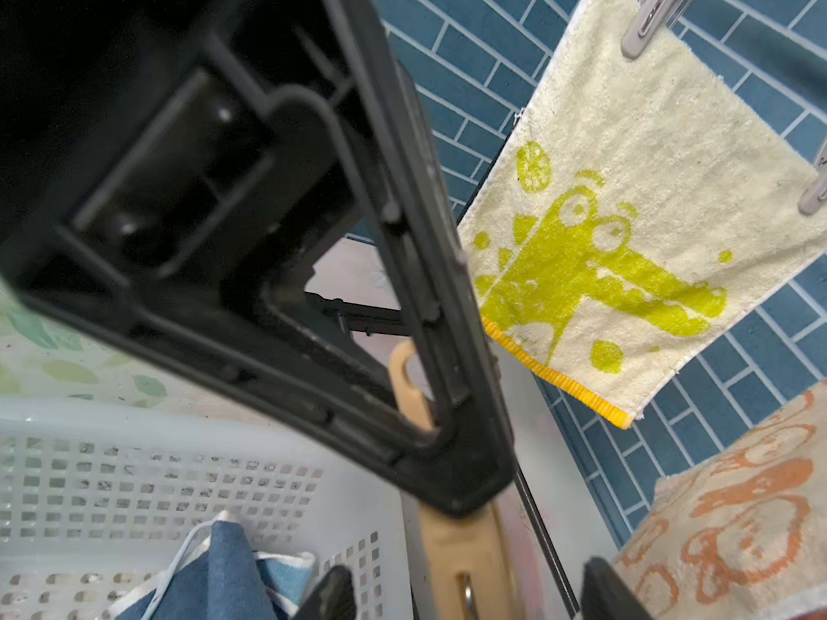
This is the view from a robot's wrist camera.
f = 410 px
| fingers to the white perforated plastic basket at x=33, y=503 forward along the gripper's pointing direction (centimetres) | 10.8 |
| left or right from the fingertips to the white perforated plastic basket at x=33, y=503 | left |
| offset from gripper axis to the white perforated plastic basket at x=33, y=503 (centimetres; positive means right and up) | -24.5, -9.5 |
